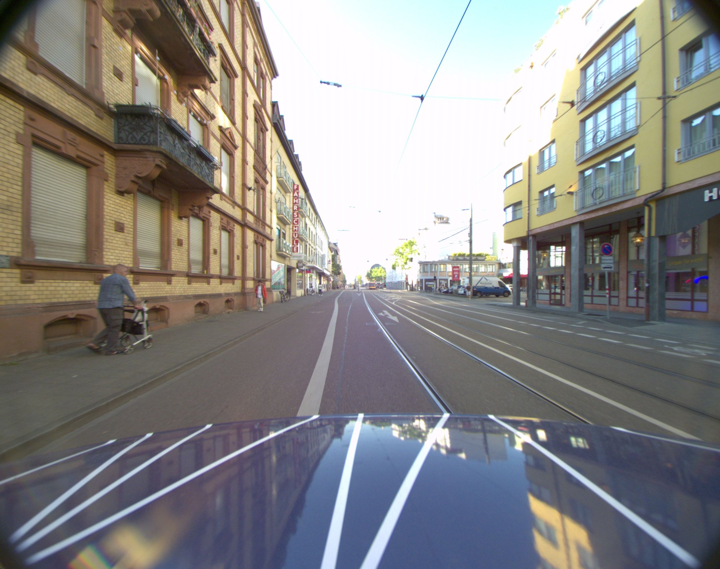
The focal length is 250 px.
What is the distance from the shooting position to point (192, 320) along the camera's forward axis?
895cm

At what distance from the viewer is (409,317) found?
42.7 ft

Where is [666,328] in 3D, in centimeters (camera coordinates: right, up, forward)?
(1182, -160, 978)

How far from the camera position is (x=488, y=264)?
52679 millimetres

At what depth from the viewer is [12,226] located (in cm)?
425

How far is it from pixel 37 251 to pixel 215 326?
16.4 feet

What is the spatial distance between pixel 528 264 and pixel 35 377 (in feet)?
71.2

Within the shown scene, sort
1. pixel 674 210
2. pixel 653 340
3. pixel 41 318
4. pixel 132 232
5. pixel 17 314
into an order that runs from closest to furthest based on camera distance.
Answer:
pixel 17 314, pixel 41 318, pixel 132 232, pixel 653 340, pixel 674 210

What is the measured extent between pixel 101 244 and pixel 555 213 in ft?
66.1

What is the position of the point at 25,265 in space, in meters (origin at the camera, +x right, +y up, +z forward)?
(-5.87, 0.38, 4.41)

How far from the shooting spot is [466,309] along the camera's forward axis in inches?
725

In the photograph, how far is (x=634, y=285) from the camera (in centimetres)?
1395

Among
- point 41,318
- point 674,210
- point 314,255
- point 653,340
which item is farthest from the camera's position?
point 314,255

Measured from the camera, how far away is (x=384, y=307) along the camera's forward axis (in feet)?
63.1

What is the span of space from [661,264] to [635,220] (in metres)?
4.40

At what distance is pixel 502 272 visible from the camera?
52142 millimetres

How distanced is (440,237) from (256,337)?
55859mm

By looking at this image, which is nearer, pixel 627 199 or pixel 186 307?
pixel 186 307

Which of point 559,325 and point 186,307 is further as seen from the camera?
point 559,325

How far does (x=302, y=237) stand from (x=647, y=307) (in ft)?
85.7

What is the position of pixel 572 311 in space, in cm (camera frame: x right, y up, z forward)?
(1183, -132, 1413)

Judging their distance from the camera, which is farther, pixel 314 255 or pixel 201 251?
pixel 314 255

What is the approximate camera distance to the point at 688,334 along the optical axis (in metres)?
8.85
